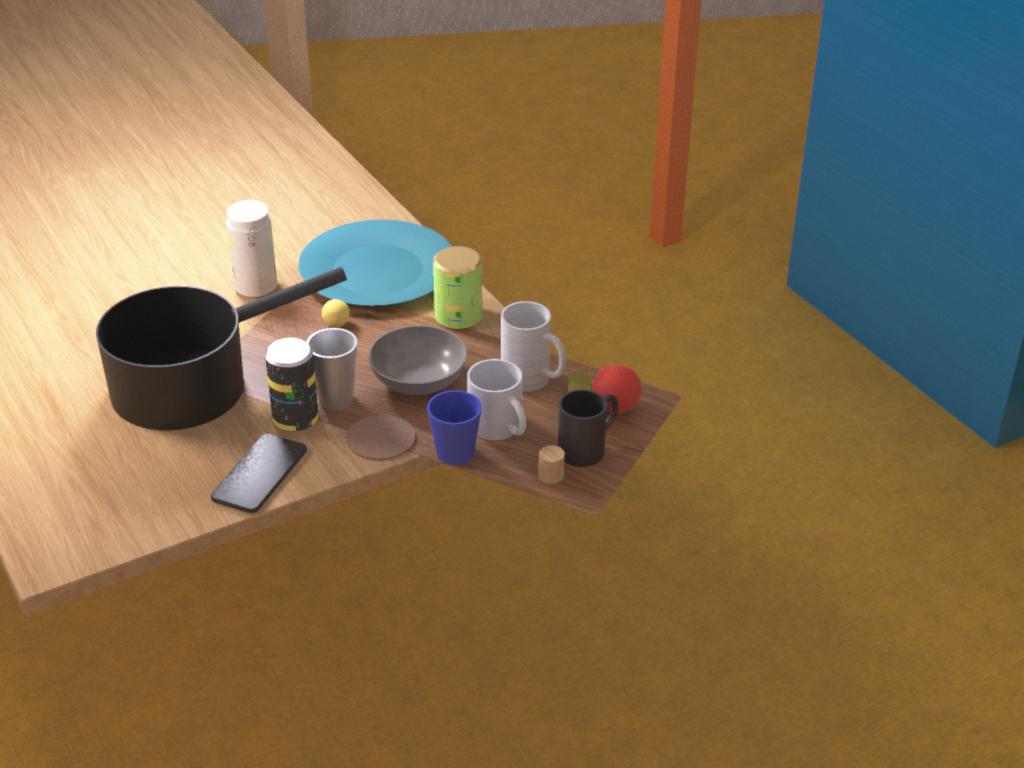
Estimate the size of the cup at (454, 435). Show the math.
Actual size ≈ 10.2 cm
Opposite edges: (454, 390), (454, 464)
Apparent size = 464 − 390 = 74 px
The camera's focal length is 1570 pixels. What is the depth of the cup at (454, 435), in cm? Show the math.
Depth = focal length × actual size / apparent size = 1570 × 10.2 / 74 = 216.4 cm
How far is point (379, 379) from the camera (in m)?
2.271
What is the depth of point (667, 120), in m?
3.769
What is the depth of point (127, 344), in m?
2.322
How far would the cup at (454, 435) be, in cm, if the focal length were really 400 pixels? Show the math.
Depth = focal length × actual size / apparent size = 400 × 10.2 / 74 = 55.1 cm
